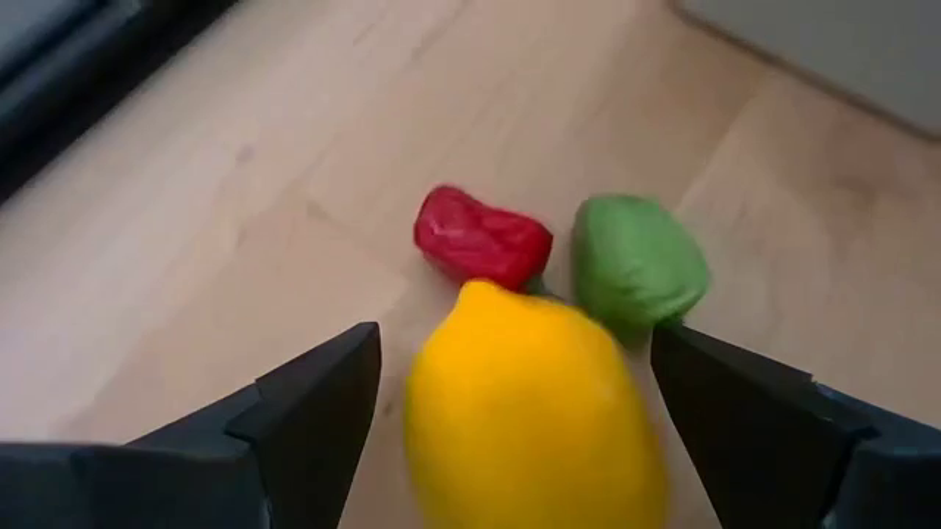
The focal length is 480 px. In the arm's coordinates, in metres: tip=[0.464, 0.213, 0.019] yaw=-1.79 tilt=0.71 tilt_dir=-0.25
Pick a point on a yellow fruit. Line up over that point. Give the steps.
Yellow fruit: at (532, 412)
Spot straight below the gripper: (518, 352)
Offset right in the picture ~ -0.002 m
Offset up in the picture ~ -0.016 m
Picture right, in the arm's axes = (cos(yaw), sin(yaw)) = (cos(-1.79), sin(-1.79)) = (-0.217, -0.976)
Picture up, in the arm's axes = (-sin(yaw), cos(yaw)) = (0.976, -0.217)
Move = offset right * picture right + offset up * picture up = -0.002 * (-0.217, -0.976) + (-0.016) * (0.976, -0.217) = (-0.015, 0.005) m
Target = tip + move = (0.464, 0.213) + (-0.015, 0.005) = (0.449, 0.218) m
Length of the move = sqrt((-0.015)**2 + 0.005**2) = 0.016 m
Lined up before the move (within 0.02 m)? 0.016 < 0.02, so yes
